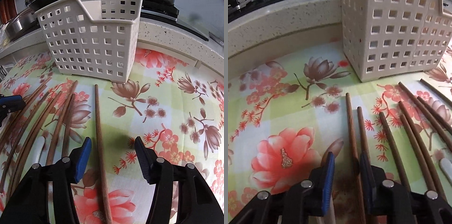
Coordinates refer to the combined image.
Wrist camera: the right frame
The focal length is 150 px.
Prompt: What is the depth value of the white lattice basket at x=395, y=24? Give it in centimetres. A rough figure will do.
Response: 12

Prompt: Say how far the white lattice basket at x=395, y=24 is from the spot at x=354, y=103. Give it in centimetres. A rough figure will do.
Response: 10

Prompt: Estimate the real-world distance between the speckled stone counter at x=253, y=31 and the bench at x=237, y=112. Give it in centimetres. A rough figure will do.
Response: 11

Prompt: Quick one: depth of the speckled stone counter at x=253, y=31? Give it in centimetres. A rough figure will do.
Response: 15

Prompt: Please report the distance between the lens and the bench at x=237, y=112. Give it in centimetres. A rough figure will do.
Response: 17

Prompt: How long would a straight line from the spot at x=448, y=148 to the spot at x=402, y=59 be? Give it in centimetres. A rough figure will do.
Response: 12

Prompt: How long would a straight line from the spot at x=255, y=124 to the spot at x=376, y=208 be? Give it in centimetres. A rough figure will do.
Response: 16

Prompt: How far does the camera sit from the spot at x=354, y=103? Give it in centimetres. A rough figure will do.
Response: 17

